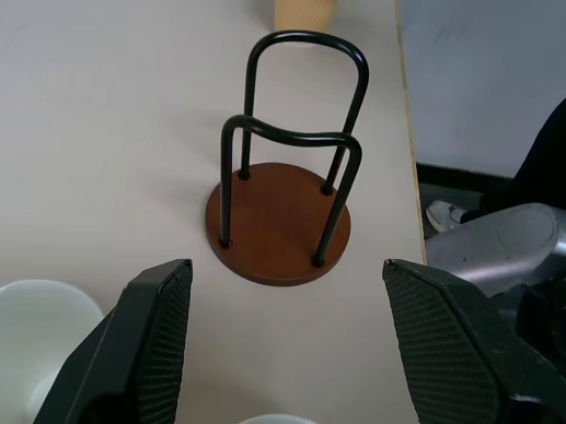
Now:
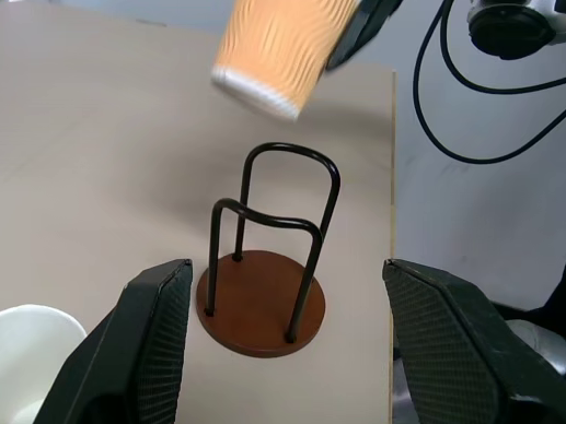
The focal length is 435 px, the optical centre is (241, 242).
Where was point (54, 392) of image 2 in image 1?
on the gripper
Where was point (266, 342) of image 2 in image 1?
[291, 270]
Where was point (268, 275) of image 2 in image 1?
[282, 192]
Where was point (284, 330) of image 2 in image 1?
[310, 254]
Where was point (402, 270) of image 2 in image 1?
on the gripper
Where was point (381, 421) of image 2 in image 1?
hidden
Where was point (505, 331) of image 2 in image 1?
on the gripper
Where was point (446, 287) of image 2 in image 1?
on the gripper
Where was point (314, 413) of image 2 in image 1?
[353, 340]
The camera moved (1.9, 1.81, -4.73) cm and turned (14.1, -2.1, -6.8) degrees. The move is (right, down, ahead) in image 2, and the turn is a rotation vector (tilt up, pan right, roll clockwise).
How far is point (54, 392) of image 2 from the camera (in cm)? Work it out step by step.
Match in image 1: it moves with the camera, so can't triangulate
Depth by eye ≈ 6.4 cm
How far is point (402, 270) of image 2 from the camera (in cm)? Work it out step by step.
Match in image 1: it moves with the camera, so can't triangulate
Depth by eye ≈ 9.6 cm
